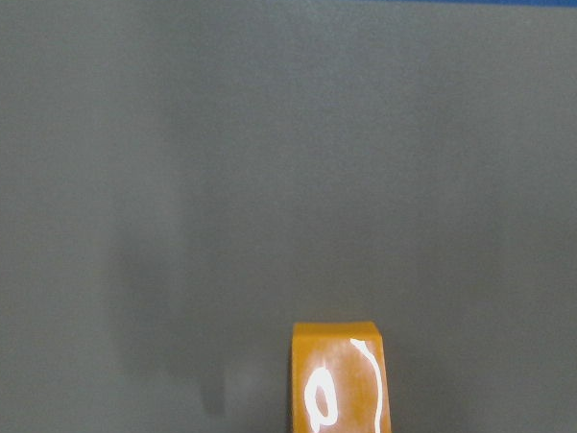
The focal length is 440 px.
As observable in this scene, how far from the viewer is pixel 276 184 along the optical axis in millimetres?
173

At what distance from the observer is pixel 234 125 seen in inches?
6.84

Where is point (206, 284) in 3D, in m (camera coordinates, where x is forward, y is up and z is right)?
(0.176, -0.027, -0.032)

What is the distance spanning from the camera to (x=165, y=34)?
0.571 ft

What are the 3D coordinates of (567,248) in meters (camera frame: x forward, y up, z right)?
(0.169, -0.012, 0.108)

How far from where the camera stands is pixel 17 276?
179mm

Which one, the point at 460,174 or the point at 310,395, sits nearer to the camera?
the point at 310,395

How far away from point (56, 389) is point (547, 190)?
20.9cm

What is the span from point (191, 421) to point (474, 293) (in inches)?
4.81

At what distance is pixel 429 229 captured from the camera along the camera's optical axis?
17.1cm

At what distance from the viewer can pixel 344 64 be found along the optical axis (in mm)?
171

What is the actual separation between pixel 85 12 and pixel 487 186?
171 millimetres

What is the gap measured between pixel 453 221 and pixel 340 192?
0.045 metres

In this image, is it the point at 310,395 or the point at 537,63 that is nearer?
the point at 310,395

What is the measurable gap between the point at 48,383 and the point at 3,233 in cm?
6.3

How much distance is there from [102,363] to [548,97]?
0.203 m

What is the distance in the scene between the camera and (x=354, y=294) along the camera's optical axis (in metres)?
0.173

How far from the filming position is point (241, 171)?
174mm

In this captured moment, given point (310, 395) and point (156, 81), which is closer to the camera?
point (310, 395)

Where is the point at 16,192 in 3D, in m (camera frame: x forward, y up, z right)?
(0.178, 0.010, -0.108)

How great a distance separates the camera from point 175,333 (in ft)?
0.579
